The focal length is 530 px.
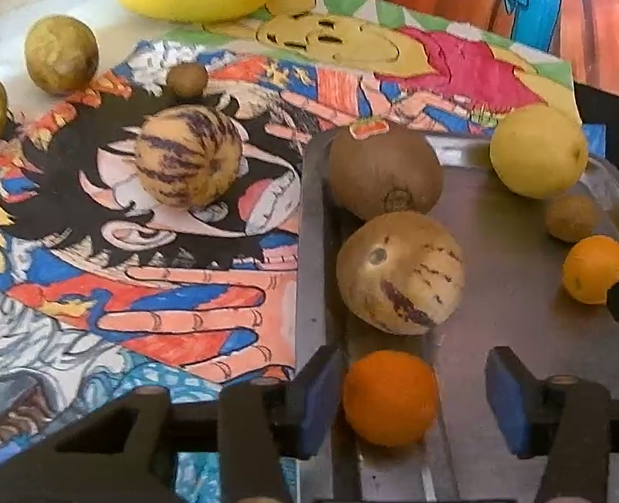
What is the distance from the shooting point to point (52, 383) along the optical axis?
0.563 ft

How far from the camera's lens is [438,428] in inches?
7.03

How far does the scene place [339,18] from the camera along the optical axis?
0.508 meters

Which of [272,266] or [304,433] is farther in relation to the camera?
[272,266]

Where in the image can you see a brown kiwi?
[384, 171]

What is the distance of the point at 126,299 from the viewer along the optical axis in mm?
210

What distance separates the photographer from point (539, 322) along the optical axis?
0.724 ft

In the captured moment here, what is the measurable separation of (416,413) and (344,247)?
7.5 centimetres

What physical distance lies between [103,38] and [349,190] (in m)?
0.297

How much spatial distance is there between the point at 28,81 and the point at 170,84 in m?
0.119

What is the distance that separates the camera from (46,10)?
427 millimetres

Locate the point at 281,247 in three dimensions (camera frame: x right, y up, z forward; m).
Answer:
(-0.013, 0.002, 0.247)

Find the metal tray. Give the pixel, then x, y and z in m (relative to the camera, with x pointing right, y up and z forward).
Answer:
(522, 312), at (0.096, -0.029, 0.224)

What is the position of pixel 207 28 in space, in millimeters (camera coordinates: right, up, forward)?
(-101, 202, 451)

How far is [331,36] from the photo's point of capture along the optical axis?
1.556ft

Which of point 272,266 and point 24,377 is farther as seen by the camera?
point 272,266

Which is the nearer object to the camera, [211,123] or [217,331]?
[217,331]

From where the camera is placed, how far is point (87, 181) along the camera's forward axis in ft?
0.868

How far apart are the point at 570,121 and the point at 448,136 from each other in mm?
79

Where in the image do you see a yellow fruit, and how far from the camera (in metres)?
[538, 160], 0.262 metres

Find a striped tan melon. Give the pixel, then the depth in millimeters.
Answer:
[400,271], 187 millimeters

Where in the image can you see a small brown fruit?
(571, 217)
